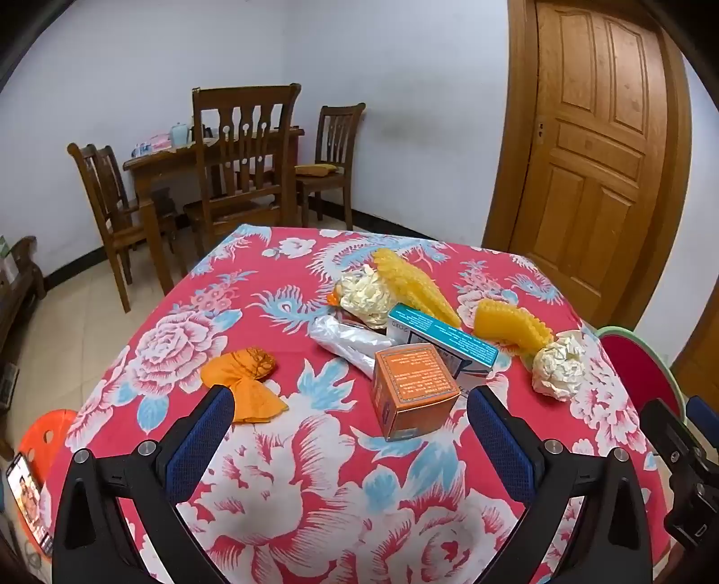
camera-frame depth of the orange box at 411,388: 162 mm.
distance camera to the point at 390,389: 162 mm.
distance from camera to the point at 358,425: 187 mm.
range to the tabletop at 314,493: 144 mm.
